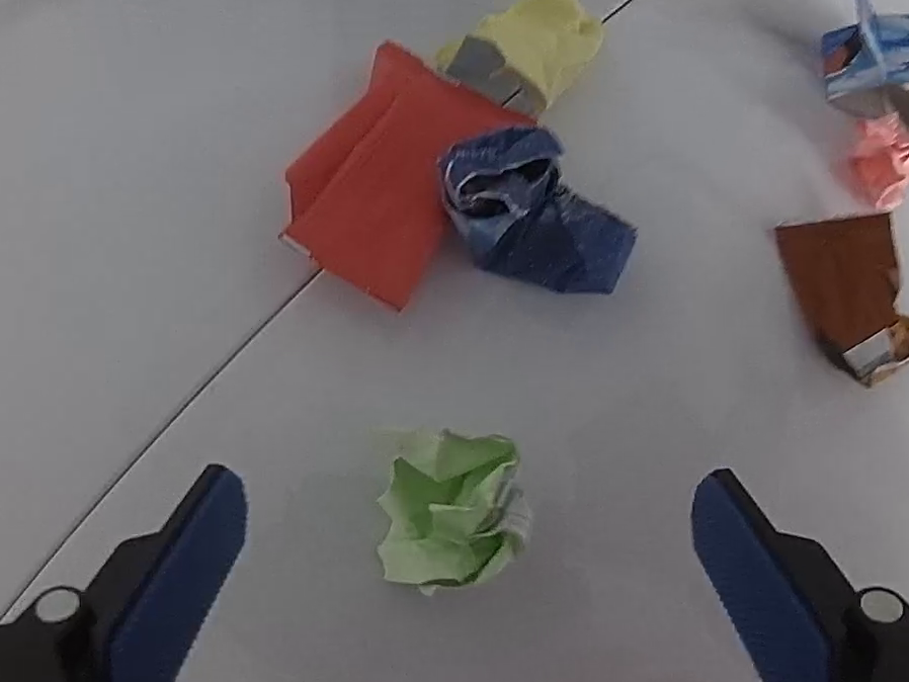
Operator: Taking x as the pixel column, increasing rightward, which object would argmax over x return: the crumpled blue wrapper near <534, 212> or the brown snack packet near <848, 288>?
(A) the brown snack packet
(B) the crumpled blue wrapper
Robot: (A)
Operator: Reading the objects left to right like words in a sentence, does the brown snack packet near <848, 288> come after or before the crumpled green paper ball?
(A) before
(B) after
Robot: (B)
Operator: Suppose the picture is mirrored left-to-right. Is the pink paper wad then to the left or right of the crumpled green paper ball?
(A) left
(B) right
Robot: (A)
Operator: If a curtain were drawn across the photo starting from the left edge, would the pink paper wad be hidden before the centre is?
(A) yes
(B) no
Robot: (B)
